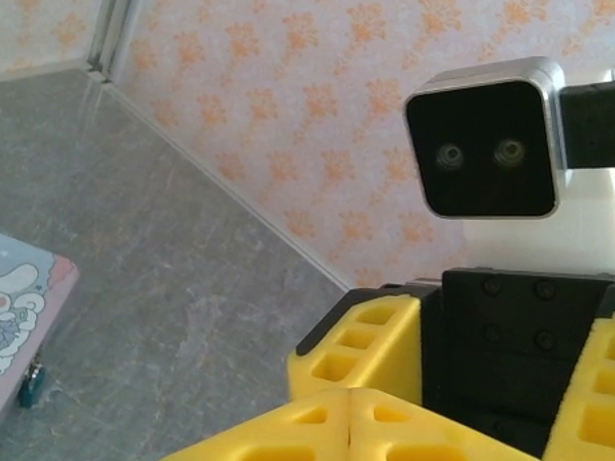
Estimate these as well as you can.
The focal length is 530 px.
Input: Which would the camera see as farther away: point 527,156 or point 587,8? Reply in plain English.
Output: Point 587,8 is farther.
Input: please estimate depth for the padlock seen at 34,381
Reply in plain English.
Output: Around 0.431m.
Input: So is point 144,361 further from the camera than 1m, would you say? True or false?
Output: false
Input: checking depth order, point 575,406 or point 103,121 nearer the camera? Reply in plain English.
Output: Point 575,406, by the look of it.
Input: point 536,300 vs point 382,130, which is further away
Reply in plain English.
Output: Probably point 382,130.
